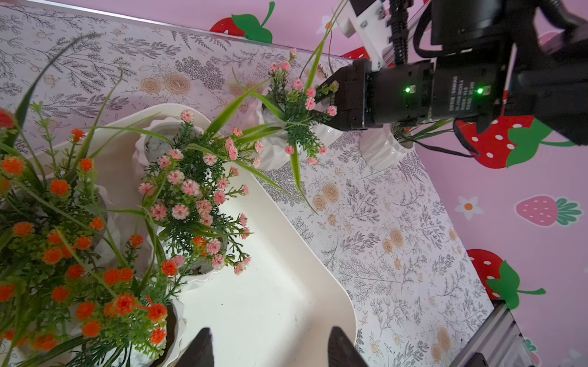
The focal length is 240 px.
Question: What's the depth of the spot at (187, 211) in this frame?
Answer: 16 cm

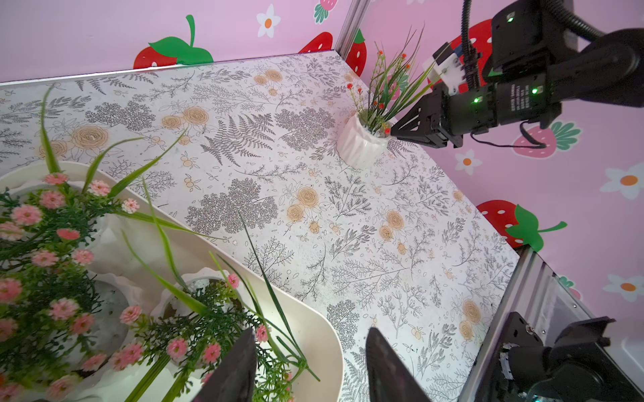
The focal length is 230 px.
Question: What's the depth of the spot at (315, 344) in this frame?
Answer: 26 cm

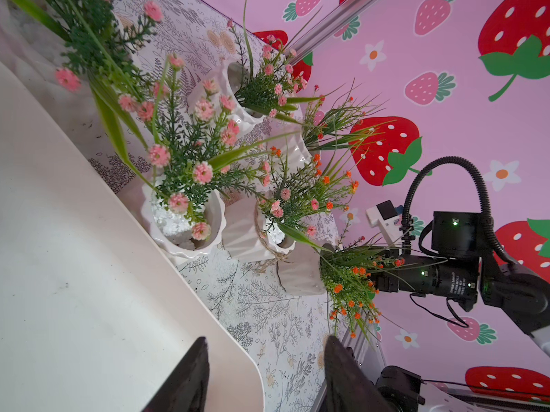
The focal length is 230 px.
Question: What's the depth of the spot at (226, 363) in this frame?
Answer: 23 cm

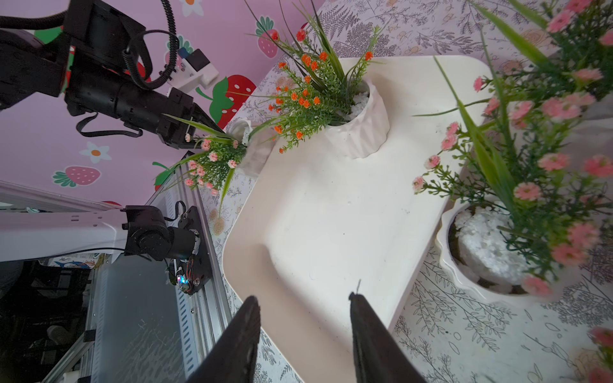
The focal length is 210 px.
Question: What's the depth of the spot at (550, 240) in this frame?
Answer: 10 cm

